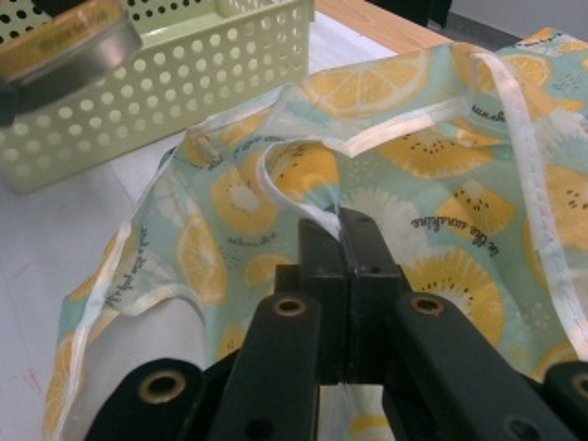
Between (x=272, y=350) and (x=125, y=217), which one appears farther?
(x=125, y=217)

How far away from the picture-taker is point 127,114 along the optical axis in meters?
0.307

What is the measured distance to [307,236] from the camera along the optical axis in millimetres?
110

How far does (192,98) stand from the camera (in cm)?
32.9

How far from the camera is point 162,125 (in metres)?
0.331

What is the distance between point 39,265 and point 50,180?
0.255 feet

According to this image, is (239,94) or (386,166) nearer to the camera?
(386,166)

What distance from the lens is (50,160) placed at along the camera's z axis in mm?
298

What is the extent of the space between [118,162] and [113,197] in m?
0.039

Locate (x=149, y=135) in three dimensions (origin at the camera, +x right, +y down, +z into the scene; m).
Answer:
(-0.119, -0.071, 0.331)

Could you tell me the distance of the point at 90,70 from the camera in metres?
0.152

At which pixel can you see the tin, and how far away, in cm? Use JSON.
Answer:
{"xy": [61, 41], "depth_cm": 14.5}

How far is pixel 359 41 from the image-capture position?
1.440 ft

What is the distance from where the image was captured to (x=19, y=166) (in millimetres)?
287

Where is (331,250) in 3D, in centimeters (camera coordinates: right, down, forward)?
(0.9, 0.7, 9.8)

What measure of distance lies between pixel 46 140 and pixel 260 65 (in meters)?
0.177

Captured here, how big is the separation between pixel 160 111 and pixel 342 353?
288 millimetres

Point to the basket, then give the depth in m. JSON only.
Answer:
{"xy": [175, 78], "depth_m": 0.308}

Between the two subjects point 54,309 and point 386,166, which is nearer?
point 386,166
